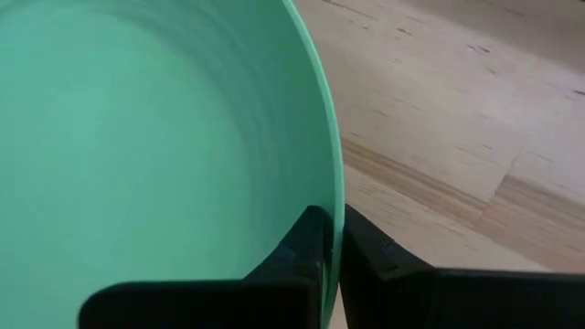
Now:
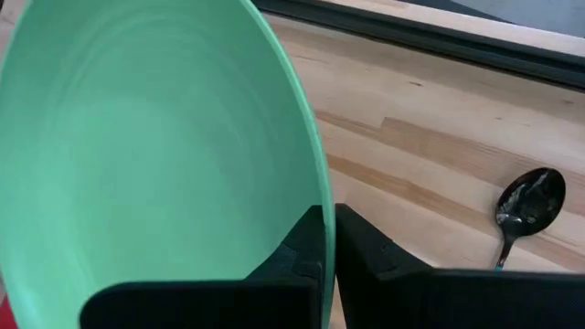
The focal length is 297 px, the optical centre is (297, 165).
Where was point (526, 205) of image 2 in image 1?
out of view
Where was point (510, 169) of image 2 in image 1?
out of view
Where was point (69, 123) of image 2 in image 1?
out of view
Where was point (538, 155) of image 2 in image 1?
out of view
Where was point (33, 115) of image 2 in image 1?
out of view
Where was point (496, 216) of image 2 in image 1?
out of view
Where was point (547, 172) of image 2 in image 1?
out of view
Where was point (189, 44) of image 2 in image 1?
out of view
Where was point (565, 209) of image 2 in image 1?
out of view
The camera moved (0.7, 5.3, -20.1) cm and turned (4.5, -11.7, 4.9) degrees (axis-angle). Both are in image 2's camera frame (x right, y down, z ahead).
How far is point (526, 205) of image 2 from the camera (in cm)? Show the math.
Match in image 1: out of view, so can't triangulate
Estimated depth: about 24.2 cm
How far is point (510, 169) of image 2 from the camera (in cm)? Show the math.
Match in image 1: out of view, so can't triangulate
Estimated depth: about 26.5 cm
